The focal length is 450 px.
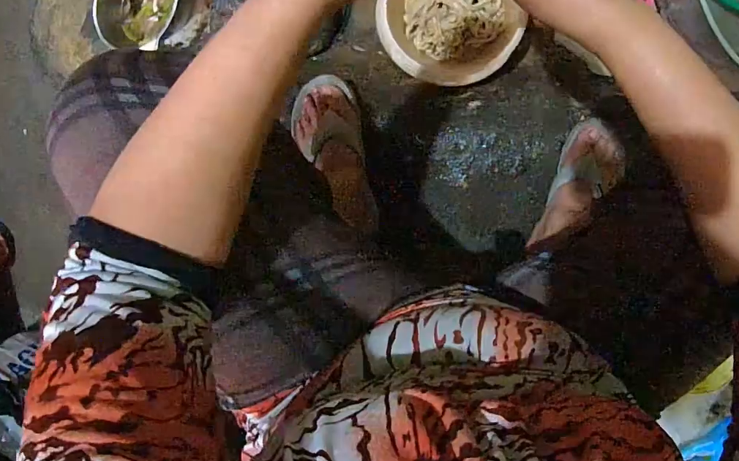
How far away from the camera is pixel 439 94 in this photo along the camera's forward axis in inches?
26.55

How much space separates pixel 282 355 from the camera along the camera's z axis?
367 mm

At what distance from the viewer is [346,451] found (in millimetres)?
206

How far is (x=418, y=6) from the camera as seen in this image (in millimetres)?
646

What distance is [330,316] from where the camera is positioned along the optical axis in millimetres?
380

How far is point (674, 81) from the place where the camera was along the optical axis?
22.2 centimetres

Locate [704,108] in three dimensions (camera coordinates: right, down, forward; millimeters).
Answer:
(205, -75, 215)

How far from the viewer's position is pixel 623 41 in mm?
233

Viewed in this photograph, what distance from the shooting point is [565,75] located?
2.145 ft

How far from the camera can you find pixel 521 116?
2.115 ft
